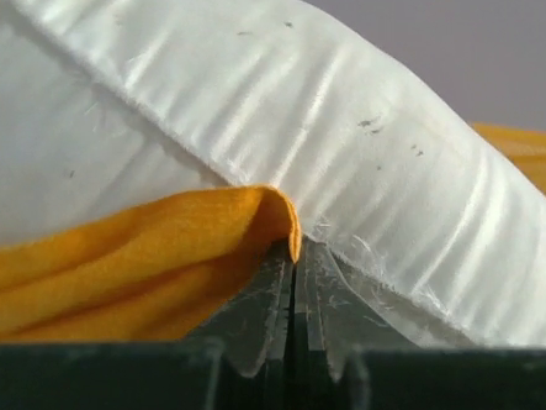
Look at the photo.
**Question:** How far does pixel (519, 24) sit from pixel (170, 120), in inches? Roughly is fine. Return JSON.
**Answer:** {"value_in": 28}

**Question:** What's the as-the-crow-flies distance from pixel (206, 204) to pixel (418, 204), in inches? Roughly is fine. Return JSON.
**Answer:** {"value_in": 2}

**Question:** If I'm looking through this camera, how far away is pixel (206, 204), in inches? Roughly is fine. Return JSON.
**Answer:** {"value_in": 5}

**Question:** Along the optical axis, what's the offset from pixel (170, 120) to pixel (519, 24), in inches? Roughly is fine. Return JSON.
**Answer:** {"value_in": 22}

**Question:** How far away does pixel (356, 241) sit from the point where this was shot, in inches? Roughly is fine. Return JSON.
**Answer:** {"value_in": 5}

